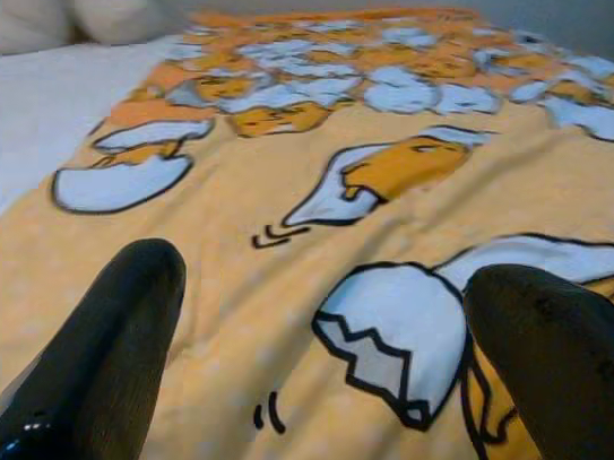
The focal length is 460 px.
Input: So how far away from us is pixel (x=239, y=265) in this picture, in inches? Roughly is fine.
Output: It's roughly 13 in from the lens.
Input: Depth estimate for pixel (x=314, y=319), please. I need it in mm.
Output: Depth: 296 mm.
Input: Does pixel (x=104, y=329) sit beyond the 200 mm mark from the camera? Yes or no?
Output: No
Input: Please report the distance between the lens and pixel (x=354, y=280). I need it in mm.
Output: It's about 324 mm away.
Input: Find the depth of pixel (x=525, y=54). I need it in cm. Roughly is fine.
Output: 84 cm.
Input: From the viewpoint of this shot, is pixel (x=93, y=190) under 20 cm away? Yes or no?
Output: No
